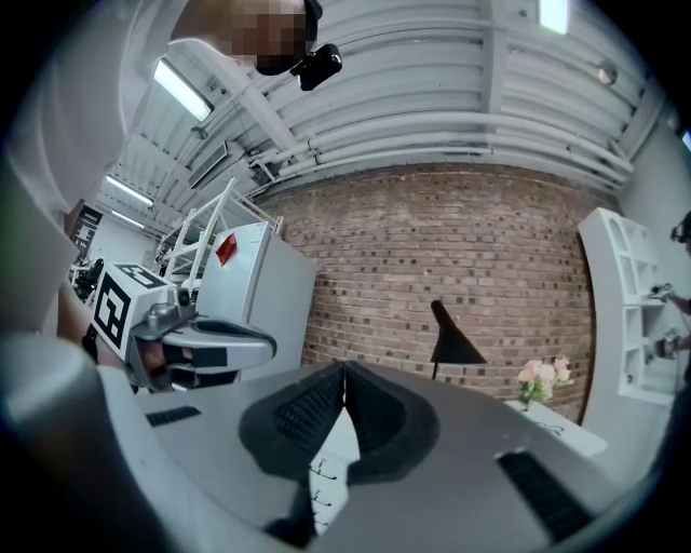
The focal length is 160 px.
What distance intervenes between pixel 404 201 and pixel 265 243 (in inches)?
38.35

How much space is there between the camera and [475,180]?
3.146 ft

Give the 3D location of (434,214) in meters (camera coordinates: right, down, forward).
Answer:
(0.607, -0.441, 1.009)

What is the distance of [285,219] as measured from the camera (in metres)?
1.467

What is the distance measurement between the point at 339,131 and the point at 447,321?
167.3 centimetres

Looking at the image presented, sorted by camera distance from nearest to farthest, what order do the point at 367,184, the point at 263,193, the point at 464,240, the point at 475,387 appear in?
1. the point at 475,387
2. the point at 464,240
3. the point at 367,184
4. the point at 263,193

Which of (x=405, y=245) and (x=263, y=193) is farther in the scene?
(x=263, y=193)

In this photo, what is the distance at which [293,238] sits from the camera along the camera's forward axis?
1372 mm

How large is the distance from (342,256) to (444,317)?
0.830 metres

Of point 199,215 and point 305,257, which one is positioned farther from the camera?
point 199,215

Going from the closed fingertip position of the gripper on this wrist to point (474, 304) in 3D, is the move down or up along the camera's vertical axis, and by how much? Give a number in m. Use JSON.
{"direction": "down", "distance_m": 0.103}

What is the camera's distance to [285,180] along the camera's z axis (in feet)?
5.460

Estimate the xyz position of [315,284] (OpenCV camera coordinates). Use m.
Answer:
(-0.227, 0.047, 1.187)

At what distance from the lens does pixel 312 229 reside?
4.313 feet

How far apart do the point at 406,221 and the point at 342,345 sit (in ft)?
3.081

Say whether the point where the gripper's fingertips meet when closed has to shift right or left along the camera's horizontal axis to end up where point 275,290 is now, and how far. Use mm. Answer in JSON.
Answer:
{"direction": "left", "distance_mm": 377}

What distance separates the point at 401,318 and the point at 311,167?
1637 mm

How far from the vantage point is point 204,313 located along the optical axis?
2.406 feet

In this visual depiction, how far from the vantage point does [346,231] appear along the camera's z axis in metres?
1.196

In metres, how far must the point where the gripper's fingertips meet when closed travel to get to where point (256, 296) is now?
0.746

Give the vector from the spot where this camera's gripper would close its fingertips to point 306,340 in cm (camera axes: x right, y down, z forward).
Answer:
(-28.6, 39.9, 101.3)

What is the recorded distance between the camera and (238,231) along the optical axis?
0.801 meters

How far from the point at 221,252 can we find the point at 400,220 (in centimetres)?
113.0

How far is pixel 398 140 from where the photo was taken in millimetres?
1057

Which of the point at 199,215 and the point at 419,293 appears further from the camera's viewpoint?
the point at 199,215

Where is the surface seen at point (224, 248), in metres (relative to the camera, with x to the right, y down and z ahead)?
(-0.669, -0.160, 0.763)

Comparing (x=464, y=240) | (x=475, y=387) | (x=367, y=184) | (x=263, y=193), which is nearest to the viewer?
(x=475, y=387)
